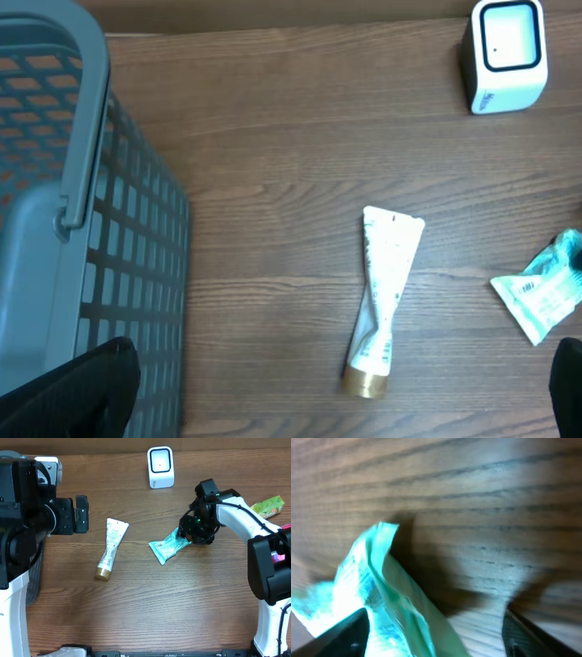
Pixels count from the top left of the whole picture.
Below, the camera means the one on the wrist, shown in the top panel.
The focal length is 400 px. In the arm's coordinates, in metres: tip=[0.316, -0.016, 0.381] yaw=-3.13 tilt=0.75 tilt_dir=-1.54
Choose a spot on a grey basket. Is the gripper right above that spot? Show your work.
Grey basket: at (86, 73)
Going straight down, the gripper lands at: (341, 344)
Error right in the picture ≈ -0.166 m
Error up in the picture ≈ 0.168 m
Picture right, in the arm's axes = (cos(yaw), sin(yaw)) = (cos(-3.13), sin(-3.13)) = (-1.000, -0.012)
Picture up, in the arm's axes = (-sin(yaw), cos(yaw)) = (0.012, -1.000)
Move = error right × picture right + error up × picture up = -0.166 × (-1.000, -0.012) + 0.168 × (0.012, -1.000) = (0.168, -0.166) m
Target = tip + move = (0.316, -0.016) + (0.168, -0.166) = (0.484, -0.182) m
Length of the move = √(0.168² + (-0.166)²) = 0.236 m
Lined up (within 0.02 m)? 0.236 ≥ 0.02, so no
